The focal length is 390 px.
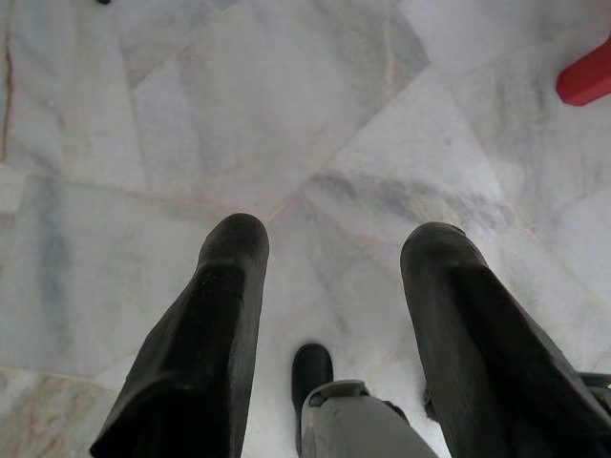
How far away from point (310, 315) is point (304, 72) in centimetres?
43.5

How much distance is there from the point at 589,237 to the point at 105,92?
93.1 cm

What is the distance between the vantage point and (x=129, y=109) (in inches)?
26.48

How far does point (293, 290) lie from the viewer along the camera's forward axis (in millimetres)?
667

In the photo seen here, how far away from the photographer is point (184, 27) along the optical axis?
0.69 metres

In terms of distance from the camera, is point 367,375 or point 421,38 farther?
point 421,38

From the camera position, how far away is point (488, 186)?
0.72 metres

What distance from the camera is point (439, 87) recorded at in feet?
2.38

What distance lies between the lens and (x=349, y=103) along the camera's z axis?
705 millimetres

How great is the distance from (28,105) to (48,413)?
51.2 centimetres

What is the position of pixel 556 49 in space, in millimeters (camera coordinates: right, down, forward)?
(504, -368, 777)

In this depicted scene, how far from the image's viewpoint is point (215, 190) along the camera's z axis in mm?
673

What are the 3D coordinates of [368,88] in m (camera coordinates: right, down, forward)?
(0.111, -0.262, 0.711)

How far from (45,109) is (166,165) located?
0.746 feet

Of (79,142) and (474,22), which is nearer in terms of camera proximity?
(79,142)

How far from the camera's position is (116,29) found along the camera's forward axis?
0.68 metres

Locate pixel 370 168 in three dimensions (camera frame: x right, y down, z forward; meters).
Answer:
(0.114, -0.112, 0.699)

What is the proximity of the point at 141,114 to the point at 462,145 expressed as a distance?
22.95 inches

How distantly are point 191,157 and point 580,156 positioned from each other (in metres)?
0.74

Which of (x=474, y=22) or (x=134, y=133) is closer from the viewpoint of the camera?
(x=134, y=133)

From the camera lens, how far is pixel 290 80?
700mm
